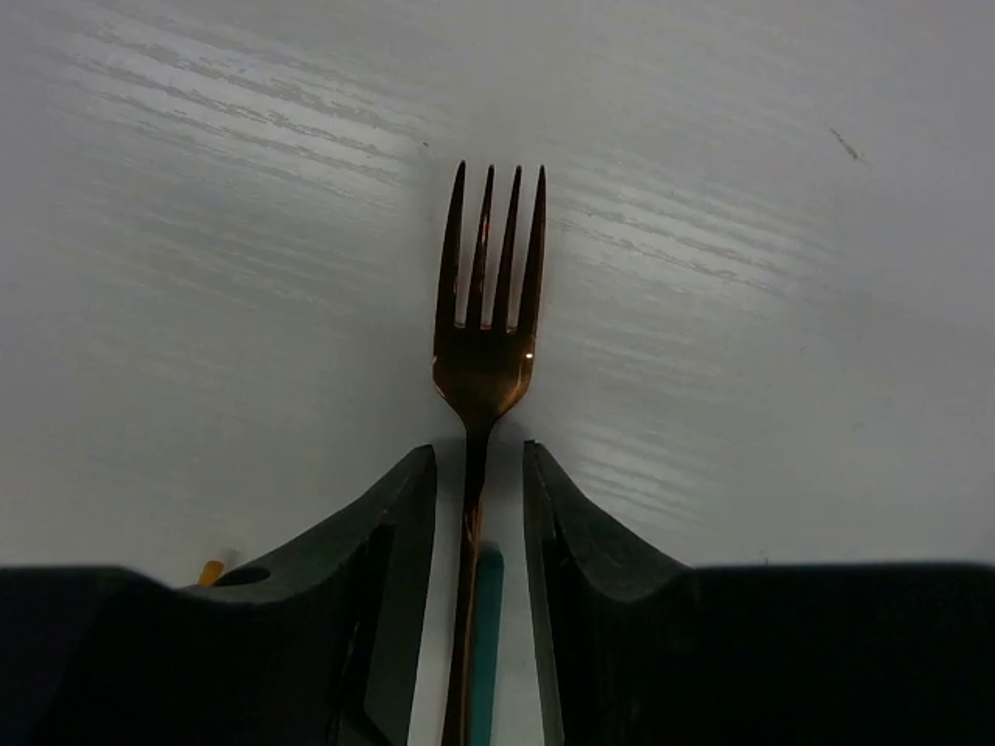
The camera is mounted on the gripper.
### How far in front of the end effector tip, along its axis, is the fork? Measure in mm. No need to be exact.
12 millimeters.

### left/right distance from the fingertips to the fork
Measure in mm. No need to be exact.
Right by 1 millimeter.

